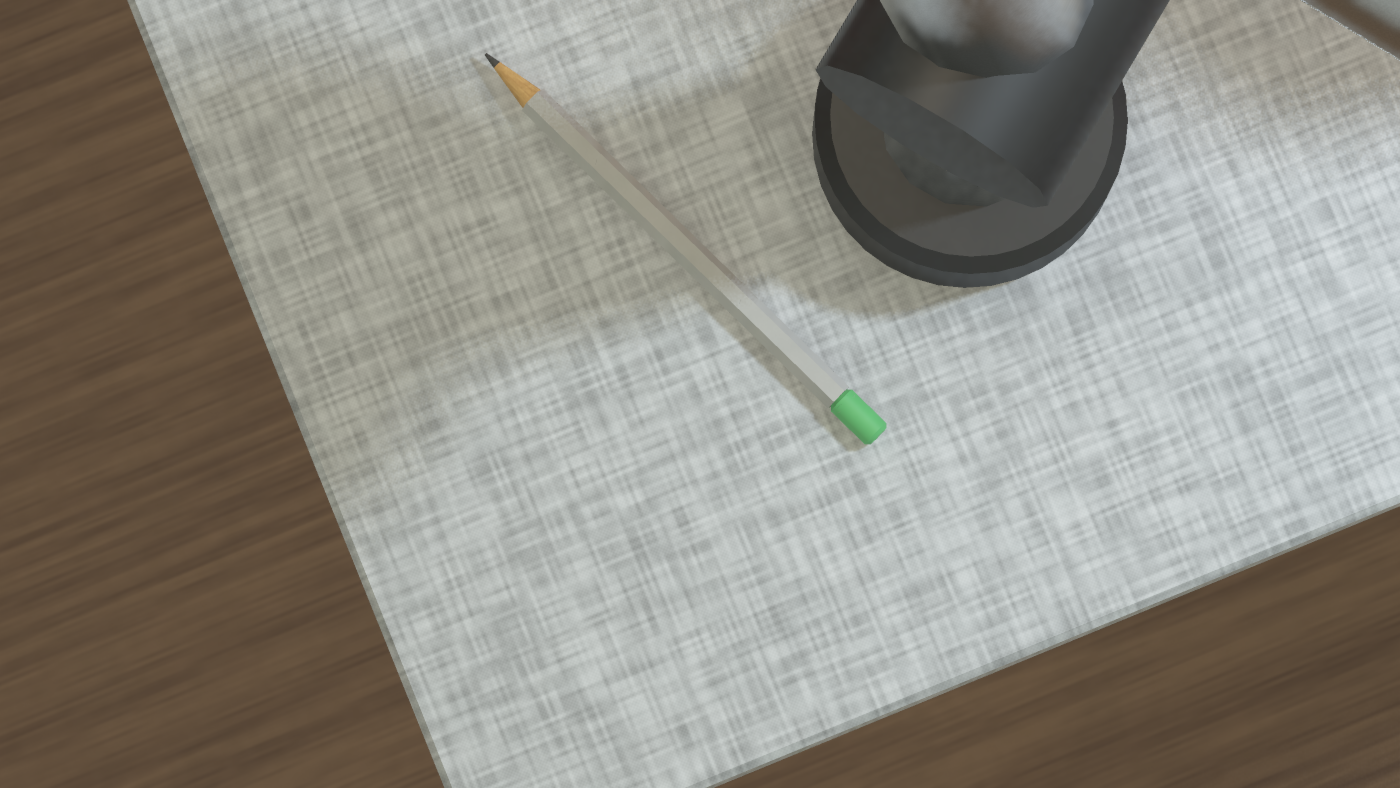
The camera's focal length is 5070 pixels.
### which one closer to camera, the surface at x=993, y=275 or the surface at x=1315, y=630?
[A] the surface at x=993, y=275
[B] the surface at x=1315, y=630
A

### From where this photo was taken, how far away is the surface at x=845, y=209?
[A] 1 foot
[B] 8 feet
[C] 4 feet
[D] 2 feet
C

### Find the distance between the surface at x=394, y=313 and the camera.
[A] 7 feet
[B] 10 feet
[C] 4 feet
C

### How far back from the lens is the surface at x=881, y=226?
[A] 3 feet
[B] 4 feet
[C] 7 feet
B

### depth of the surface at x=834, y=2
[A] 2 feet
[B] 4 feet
B

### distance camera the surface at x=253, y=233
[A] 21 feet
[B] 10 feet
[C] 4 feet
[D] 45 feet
C

